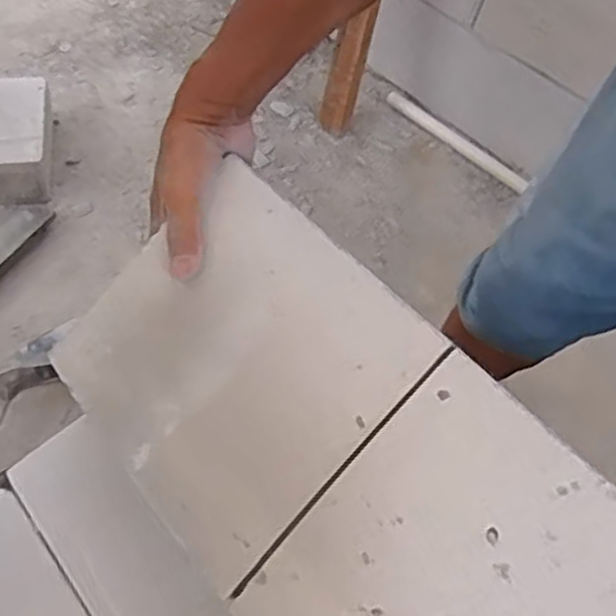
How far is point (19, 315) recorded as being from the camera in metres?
1.03

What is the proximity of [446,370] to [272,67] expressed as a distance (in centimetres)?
22.1

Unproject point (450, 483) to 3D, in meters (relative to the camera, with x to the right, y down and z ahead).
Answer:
(0.076, 0.091, 0.433)

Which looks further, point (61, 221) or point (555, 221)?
point (61, 221)

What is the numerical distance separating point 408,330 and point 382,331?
16mm

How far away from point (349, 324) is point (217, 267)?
9.5cm

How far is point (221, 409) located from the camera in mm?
474

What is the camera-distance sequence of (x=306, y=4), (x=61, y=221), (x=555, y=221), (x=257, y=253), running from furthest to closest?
(x=61, y=221)
(x=555, y=221)
(x=257, y=253)
(x=306, y=4)

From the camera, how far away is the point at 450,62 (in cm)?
137.3

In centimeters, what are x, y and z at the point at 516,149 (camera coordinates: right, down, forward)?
(39.0, -30.6, 138.5)

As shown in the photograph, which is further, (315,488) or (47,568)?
(47,568)

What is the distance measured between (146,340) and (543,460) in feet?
0.81

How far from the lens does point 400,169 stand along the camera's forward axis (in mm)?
1303

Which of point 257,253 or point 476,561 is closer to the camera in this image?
point 476,561

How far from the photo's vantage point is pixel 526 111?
1.39 m

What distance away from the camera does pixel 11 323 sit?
3.365 feet

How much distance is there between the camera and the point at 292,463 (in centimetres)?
45.9

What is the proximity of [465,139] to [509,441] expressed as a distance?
3.392 ft

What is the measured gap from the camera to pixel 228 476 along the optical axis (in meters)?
0.47

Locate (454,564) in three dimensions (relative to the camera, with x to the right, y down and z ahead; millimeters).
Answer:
(74, 130, 426)

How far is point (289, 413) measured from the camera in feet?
1.52

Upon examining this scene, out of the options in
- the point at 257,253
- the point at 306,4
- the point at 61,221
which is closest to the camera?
the point at 306,4

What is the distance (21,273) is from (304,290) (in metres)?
0.72
